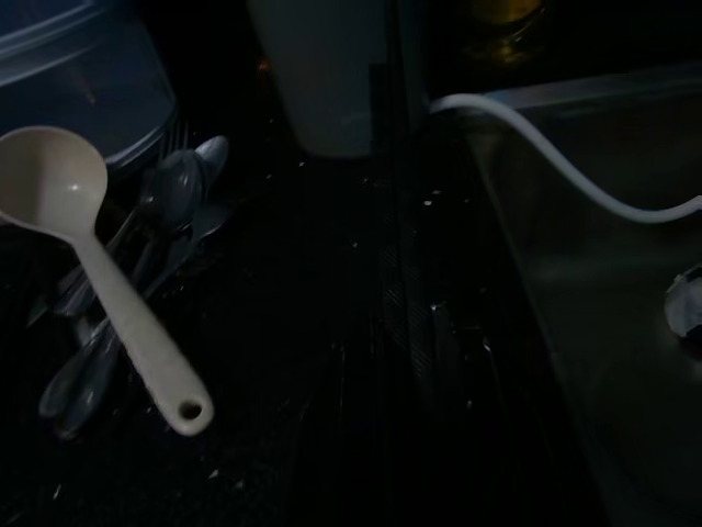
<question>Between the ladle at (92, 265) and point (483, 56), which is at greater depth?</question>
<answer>Point (483, 56) is the farther one.</answer>
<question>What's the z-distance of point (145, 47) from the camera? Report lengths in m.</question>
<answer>About 0.363 metres from the camera.</answer>
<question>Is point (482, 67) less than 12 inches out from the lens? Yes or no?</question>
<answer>No.</answer>
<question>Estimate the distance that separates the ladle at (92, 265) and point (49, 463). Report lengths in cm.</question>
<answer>About 9.6 centimetres.</answer>
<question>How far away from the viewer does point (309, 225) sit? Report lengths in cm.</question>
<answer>27.4 centimetres, roughly.</answer>
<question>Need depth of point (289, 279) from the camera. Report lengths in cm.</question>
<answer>24.4 centimetres.</answer>
